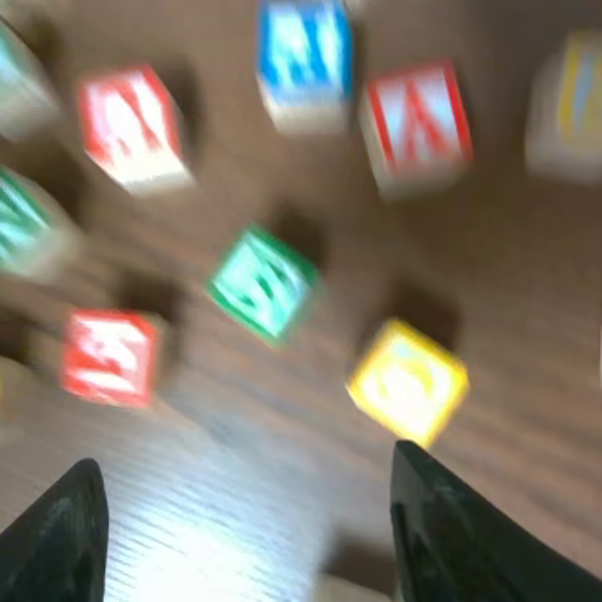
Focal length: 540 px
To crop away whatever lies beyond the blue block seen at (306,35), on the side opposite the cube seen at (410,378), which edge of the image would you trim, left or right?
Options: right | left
left
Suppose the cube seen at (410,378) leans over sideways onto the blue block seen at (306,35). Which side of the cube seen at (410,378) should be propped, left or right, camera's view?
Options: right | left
left
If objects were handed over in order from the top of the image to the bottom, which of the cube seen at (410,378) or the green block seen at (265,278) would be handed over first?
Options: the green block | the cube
the green block
